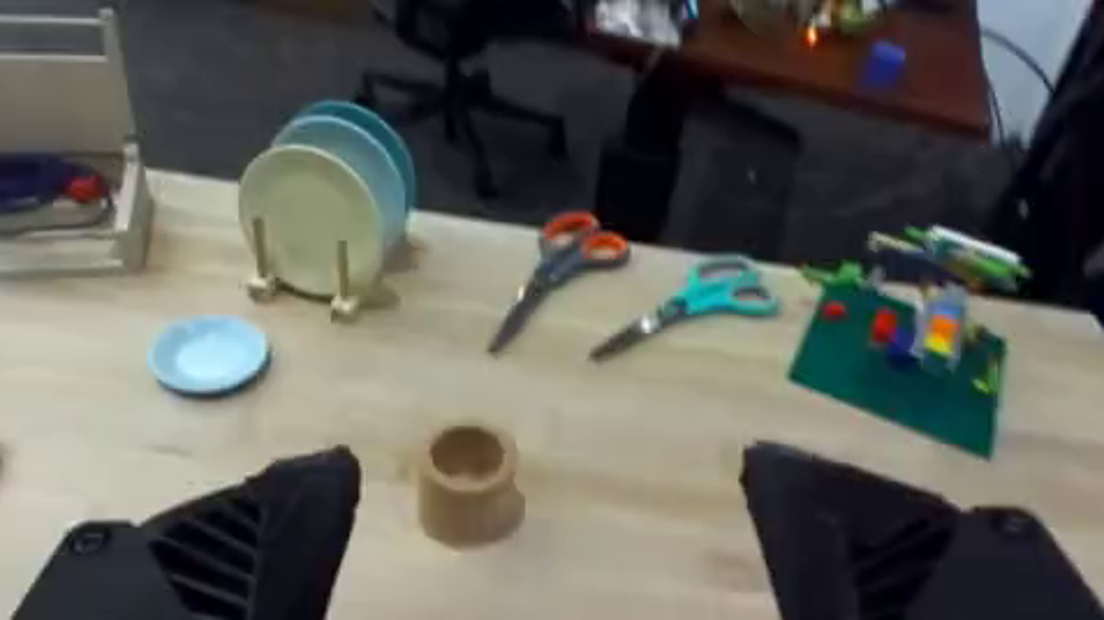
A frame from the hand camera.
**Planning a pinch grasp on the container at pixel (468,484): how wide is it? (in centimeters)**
5.7 centimeters

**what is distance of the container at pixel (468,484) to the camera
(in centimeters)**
48.9 centimeters

